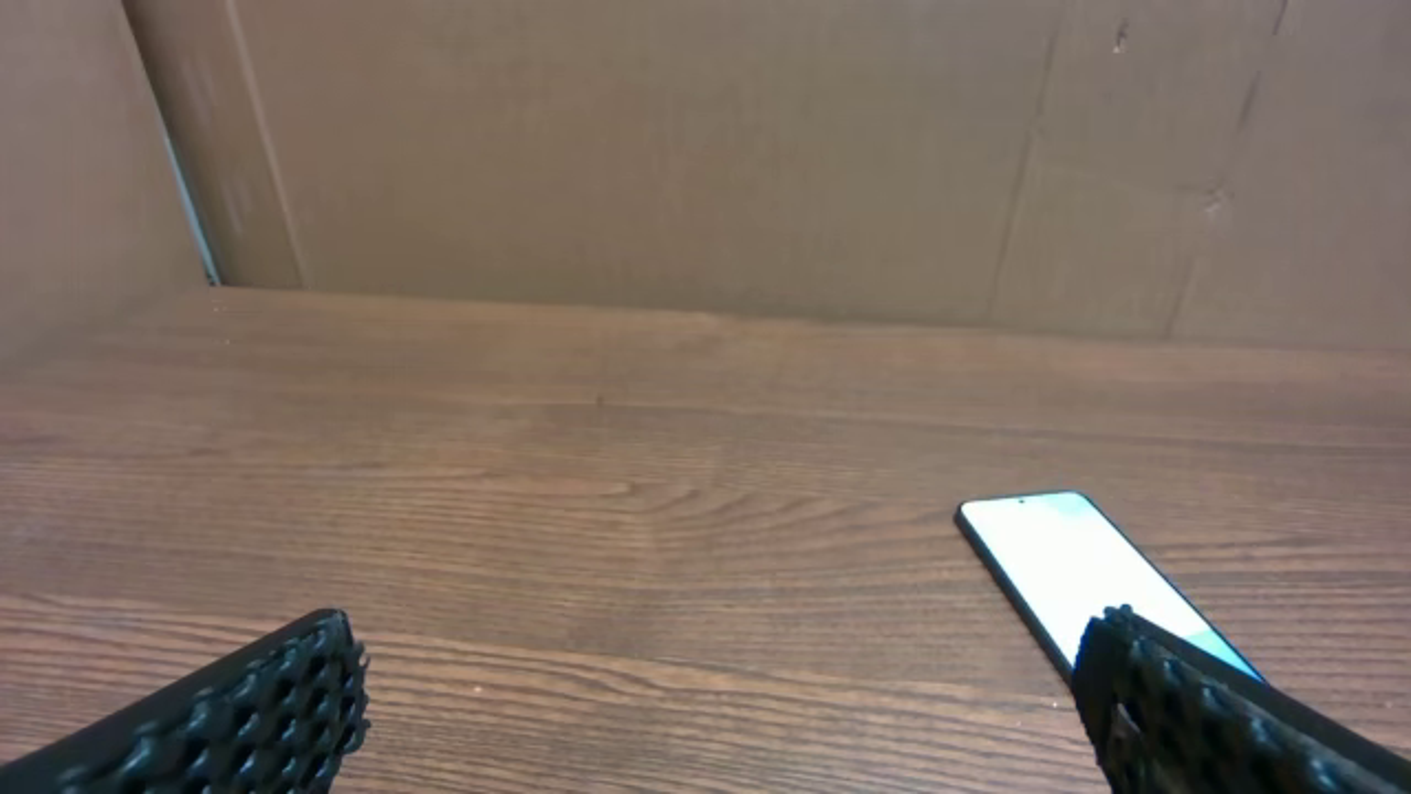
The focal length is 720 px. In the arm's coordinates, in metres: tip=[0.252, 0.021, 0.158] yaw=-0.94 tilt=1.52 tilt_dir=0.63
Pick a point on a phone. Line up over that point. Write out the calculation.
Phone: pixel (1070, 570)
Spot straight below the gripper: below the picture
Gap right in the picture ≈ 0.176 m
Gap up in the picture ≈ 0.188 m
Picture right, in the arm's axes = (cos(yaw), sin(yaw)) = (cos(-0.94), sin(-0.94)) = (0.590, -0.808)
Picture up, in the arm's axes = (-sin(yaw), cos(yaw)) = (0.808, 0.590)
Move = gap right * picture right + gap up * picture up = 0.176 * (0.590, -0.808) + 0.188 * (0.808, 0.590) = (0.256, -0.031) m
Target = tip + move = (0.252, 0.021) + (0.256, -0.031) = (0.508, -0.010) m
Length of the move = sqrt(0.256^2 + (-0.031)^2) = 0.258 m
Lined up to begin with (within 0.02 m)? 0.258 >= 0.02, so no
